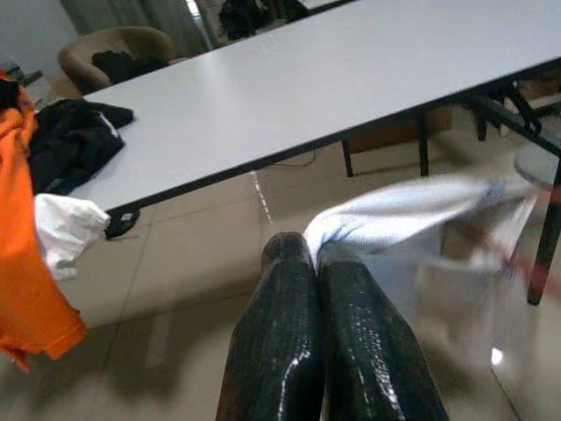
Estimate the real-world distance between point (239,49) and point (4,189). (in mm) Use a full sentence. Between point (239,49) and point (4,189), the distance is 635 mm.
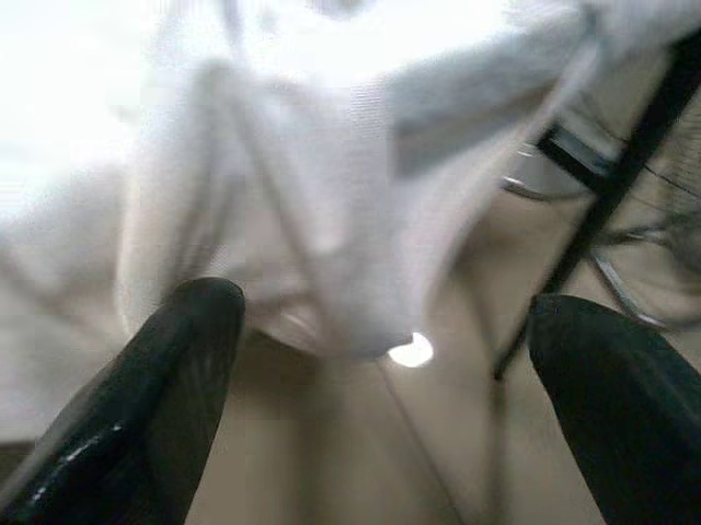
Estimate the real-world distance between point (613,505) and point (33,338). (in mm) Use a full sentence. Between point (613,505) and point (33,338), the distance is 120 mm.
